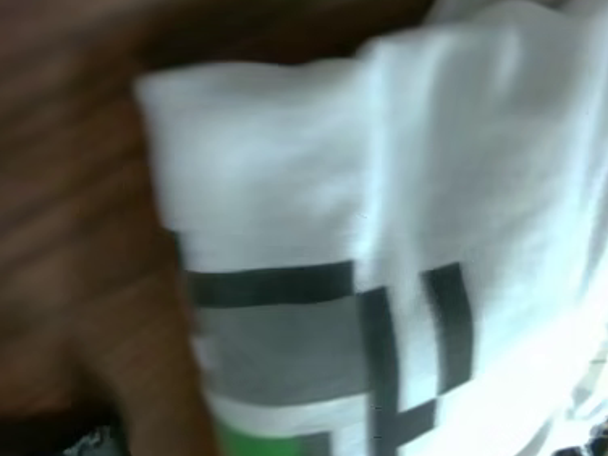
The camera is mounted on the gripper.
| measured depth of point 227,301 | 0.08 m. |
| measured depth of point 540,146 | 0.10 m. |
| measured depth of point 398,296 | 0.09 m. |
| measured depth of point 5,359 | 0.08 m. |
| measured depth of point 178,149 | 0.07 m. |
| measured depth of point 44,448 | 0.08 m. |
